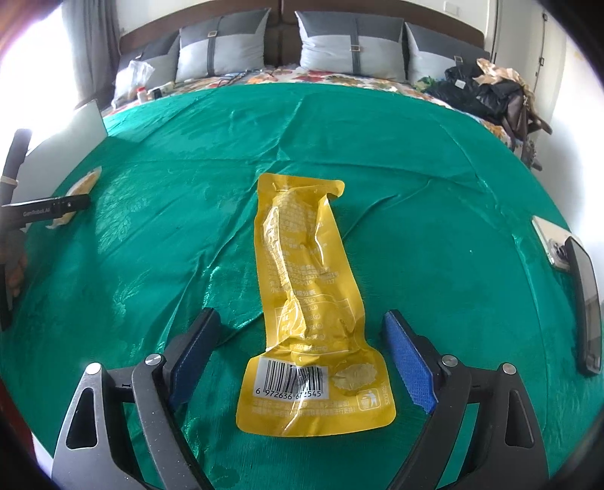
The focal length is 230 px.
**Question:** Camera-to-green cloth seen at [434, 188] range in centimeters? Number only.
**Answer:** 18.8

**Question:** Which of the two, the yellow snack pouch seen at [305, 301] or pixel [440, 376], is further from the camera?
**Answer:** yellow snack pouch seen at [305, 301]

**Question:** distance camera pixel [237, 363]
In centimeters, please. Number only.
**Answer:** 10.3

